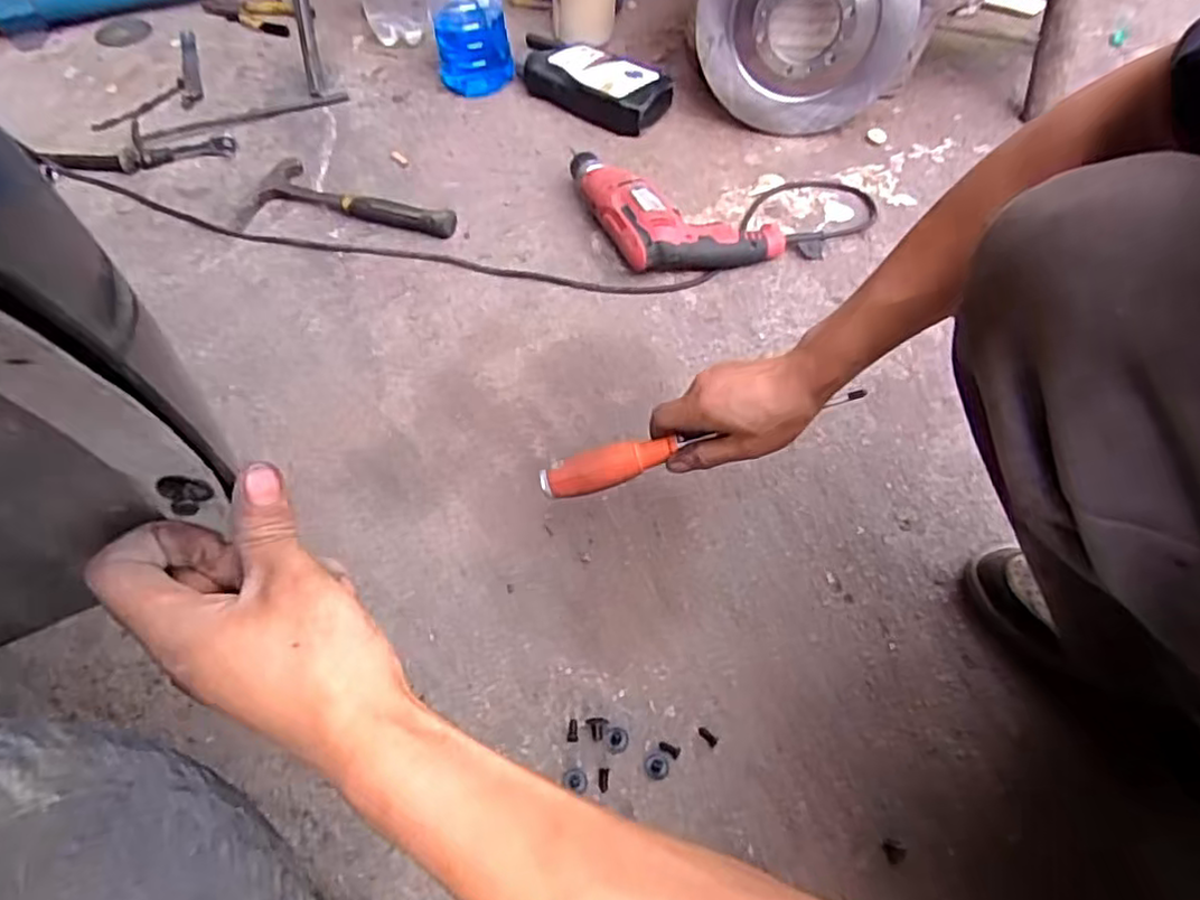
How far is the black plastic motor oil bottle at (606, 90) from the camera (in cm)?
108.1
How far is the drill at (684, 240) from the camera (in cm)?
91.8
